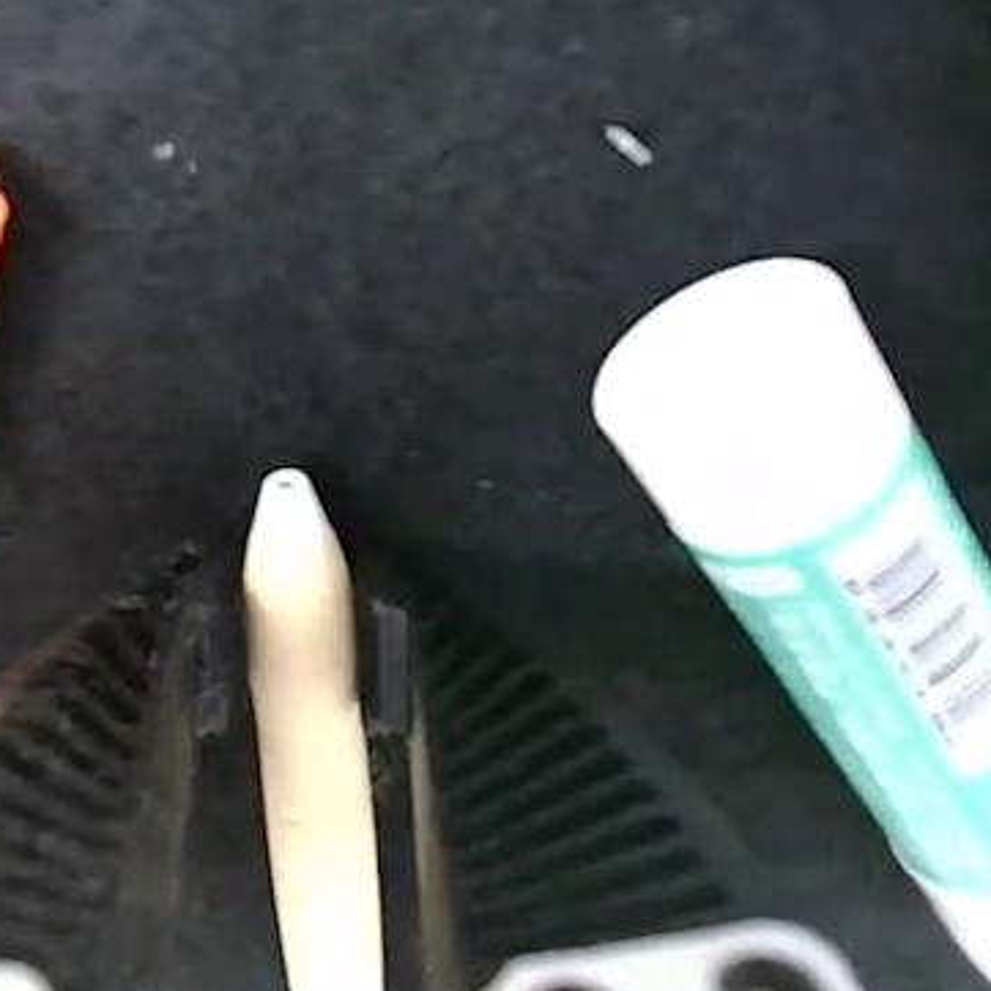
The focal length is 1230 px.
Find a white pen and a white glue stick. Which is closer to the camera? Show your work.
White pen: at (318, 819), depth ≈ 12.8 cm
White glue stick: at (751, 406), depth ≈ 8.5 cm
Comparison: 8.5 < 12.8
Answer: white glue stick
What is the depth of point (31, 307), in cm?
10.0
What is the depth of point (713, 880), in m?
0.089
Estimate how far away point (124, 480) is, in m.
0.109
